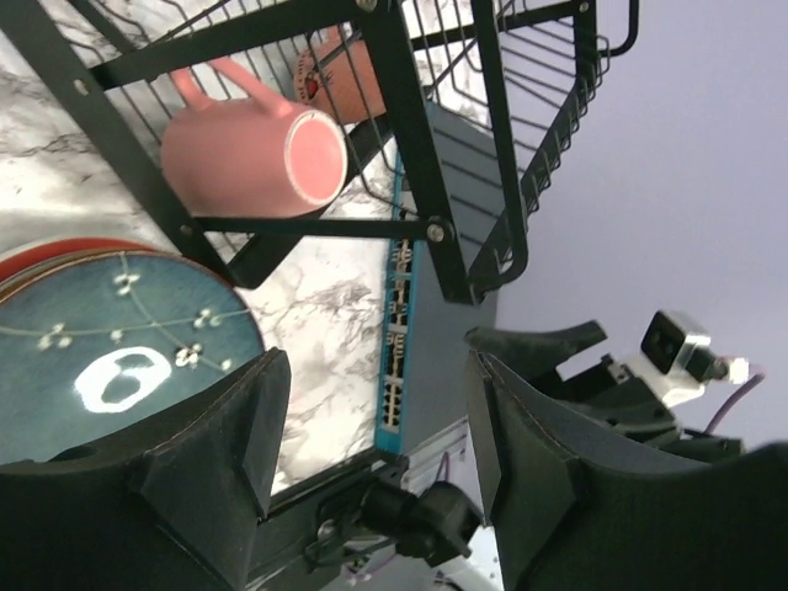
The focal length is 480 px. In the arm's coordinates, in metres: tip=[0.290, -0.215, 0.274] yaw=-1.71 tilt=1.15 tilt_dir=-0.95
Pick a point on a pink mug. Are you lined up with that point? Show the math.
Pink mug: at (264, 154)
Where the gripper would land if lowered straight down: (54, 298)
Gap right in the picture ~ 0.092 m
Gap up in the picture ~ 0.078 m
Picture right, in the arm's axes = (cos(yaw), sin(yaw)) = (cos(-1.71), sin(-1.71)) = (-0.139, -0.990)
Picture up, in the arm's axes = (-sin(yaw), cos(yaw)) = (0.990, -0.139)
Move = gap right * picture right + gap up * picture up = 0.092 * (-0.139, -0.990) + 0.078 * (0.990, -0.139) = (0.064, -0.102) m
Target = tip + move = (0.290, -0.215) + (0.064, -0.102) = (0.354, -0.317) m
Length of the move = sqrt(0.064**2 + (-0.102)**2) = 0.120 m
Lined up (within 0.02 m)? 0.120 >= 0.02, so no
